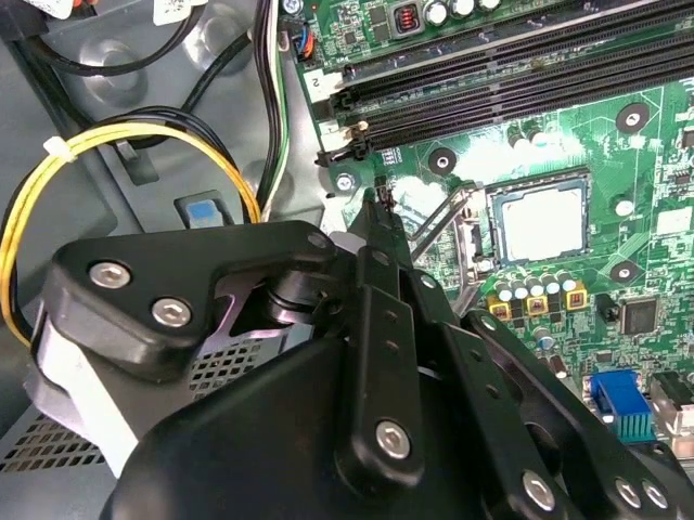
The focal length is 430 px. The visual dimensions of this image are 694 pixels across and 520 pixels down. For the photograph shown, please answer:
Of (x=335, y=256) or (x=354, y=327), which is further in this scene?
(x=335, y=256)

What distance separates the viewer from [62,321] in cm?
6.9

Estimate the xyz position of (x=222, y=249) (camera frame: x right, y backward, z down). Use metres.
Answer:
(-0.027, -0.093, -0.002)

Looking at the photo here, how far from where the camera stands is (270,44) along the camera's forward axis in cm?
15.9

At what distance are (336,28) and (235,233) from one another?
0.338ft

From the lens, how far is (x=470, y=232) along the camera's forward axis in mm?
198

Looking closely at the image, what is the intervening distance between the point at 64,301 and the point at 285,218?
151 mm

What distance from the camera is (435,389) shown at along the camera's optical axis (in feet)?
0.292

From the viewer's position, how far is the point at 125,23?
17.5 cm

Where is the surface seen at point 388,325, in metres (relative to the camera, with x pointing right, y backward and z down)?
(0.009, -0.089, 0.014)

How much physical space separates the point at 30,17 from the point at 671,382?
1.032 ft

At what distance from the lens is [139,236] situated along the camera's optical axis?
0.275ft

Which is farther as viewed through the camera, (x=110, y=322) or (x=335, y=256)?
(x=335, y=256)

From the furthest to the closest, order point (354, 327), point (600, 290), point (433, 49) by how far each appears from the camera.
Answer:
1. point (600, 290)
2. point (433, 49)
3. point (354, 327)

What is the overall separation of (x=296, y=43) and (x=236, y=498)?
15.0 cm

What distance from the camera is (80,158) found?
0.654ft

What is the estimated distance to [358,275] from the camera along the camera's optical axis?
0.110 meters

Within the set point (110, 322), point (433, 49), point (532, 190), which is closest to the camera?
point (110, 322)

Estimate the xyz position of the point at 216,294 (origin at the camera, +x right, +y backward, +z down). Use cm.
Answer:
(-2.7, -8.9, 0.8)

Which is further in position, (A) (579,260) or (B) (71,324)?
(A) (579,260)

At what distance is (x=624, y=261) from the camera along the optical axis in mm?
201

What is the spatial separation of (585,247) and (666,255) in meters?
0.040

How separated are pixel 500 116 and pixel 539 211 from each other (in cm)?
4.7
